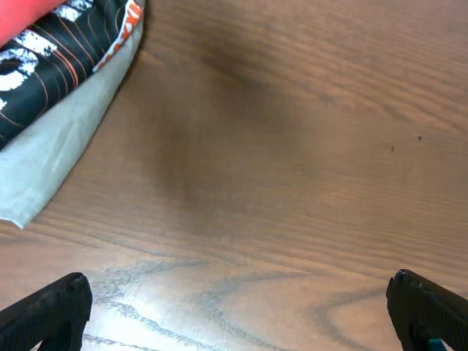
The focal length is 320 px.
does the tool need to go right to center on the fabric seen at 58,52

No.

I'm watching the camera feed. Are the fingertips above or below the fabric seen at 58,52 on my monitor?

The fingertips appear below the fabric seen at 58,52 in the frame.

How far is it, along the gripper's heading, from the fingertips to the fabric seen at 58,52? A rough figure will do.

0.19 m ahead.

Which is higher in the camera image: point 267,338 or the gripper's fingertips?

The gripper's fingertips are higher in the camera image.

